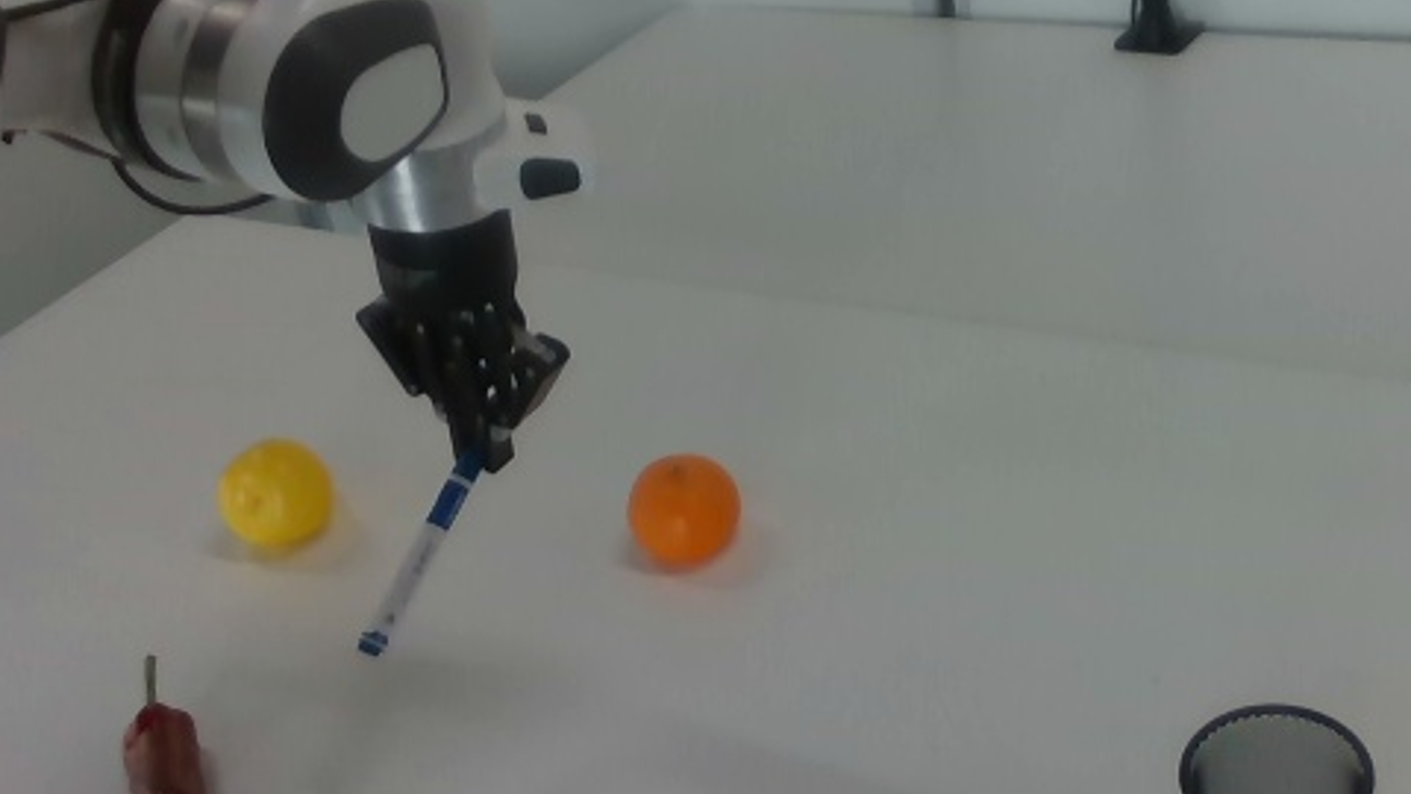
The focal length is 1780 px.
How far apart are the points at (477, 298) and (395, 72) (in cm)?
17.5
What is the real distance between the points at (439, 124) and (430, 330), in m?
0.150
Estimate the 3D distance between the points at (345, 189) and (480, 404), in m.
0.221
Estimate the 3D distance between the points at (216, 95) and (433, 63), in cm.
10.3
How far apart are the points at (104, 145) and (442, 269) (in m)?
0.179
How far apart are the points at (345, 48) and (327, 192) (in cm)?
6.9
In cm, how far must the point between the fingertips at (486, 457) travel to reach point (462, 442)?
1.8
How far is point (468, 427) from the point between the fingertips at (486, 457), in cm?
2.2
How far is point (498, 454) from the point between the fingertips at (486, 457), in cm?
2.2
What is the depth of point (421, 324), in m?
1.004
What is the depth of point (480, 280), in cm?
96.9
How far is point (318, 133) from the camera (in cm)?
80.4
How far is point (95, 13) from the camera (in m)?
0.820
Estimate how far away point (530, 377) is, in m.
0.997
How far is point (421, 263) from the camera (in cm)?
95.2
